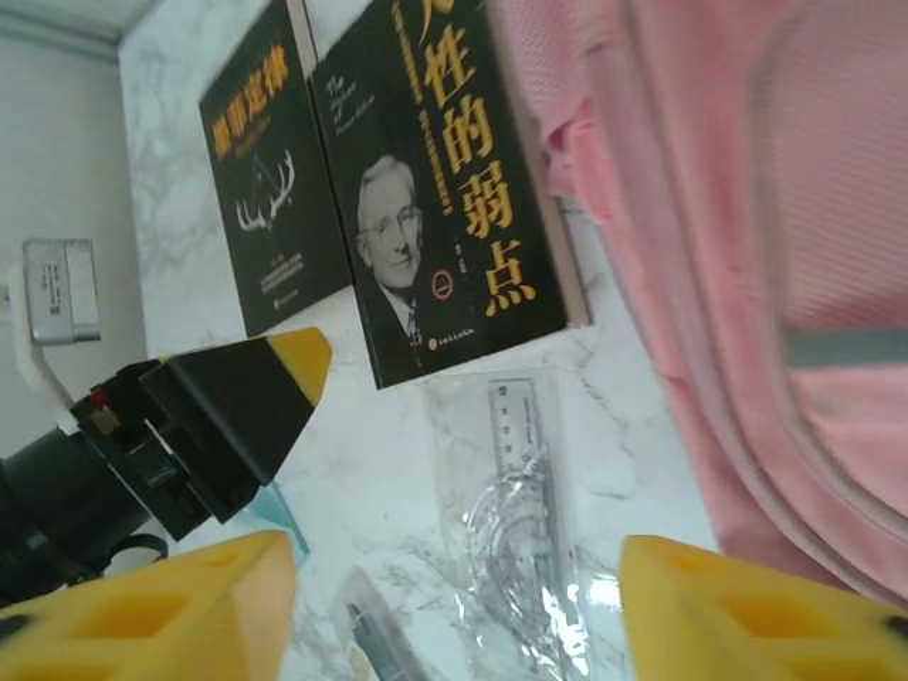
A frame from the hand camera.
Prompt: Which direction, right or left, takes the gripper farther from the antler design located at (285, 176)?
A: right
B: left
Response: A

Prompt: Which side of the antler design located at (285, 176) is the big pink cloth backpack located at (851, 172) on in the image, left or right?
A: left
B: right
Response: B

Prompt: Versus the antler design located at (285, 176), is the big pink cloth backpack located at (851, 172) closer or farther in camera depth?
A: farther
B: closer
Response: B

